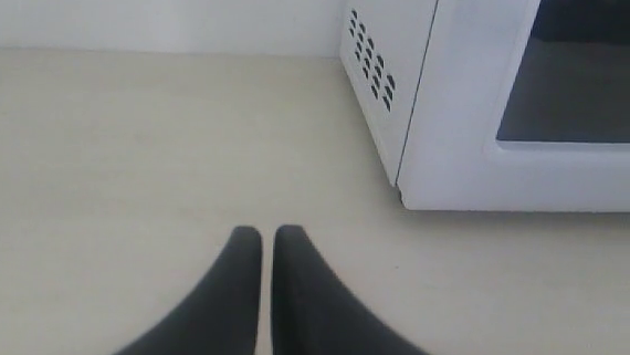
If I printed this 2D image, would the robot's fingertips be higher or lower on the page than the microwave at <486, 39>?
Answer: lower
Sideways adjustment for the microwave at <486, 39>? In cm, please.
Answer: 13.0 right
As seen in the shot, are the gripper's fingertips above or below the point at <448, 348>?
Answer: above
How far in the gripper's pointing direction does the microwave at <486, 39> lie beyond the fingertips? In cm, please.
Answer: 23.8
